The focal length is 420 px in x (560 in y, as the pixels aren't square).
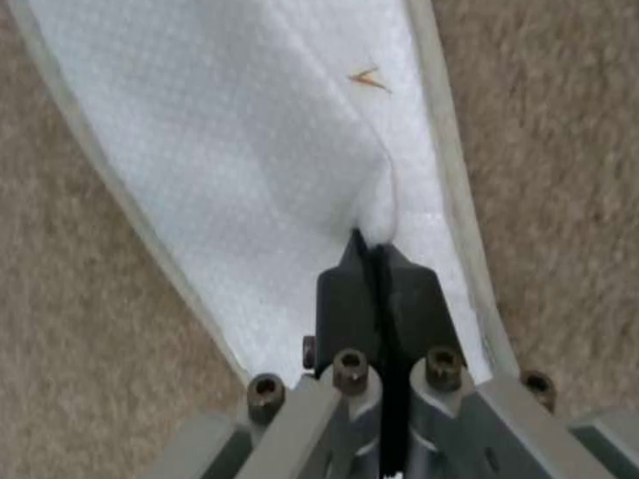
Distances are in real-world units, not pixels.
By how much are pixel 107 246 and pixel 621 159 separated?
0.186m

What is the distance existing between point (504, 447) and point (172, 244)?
0.133m

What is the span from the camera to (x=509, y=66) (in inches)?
4.65

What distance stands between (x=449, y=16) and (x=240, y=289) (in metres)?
0.100

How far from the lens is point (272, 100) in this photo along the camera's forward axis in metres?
0.136

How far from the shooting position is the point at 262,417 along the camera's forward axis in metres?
0.086

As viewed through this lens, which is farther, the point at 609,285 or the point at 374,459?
the point at 609,285

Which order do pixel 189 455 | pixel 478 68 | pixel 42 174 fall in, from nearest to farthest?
pixel 189 455, pixel 478 68, pixel 42 174

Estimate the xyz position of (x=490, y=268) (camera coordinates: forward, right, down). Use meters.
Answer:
(0.136, 0.056, 0.007)

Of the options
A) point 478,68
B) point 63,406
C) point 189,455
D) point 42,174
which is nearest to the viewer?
point 189,455

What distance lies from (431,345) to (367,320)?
1.6 cm

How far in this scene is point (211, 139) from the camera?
0.147 meters

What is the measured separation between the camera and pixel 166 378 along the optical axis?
0.193 metres

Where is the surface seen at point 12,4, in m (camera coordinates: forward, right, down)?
(0.158, -0.111, -0.063)

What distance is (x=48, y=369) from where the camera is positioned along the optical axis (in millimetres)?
215

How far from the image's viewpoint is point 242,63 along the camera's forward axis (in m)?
0.136

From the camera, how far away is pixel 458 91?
12.3cm

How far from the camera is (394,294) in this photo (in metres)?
0.111

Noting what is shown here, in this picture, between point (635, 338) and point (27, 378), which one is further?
point (27, 378)

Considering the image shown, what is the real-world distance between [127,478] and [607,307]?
0.228 meters

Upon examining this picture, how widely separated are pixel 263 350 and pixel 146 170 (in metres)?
0.067

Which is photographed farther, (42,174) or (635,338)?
(42,174)

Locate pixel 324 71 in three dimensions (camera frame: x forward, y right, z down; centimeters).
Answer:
(12.9, 0.2, -3.8)
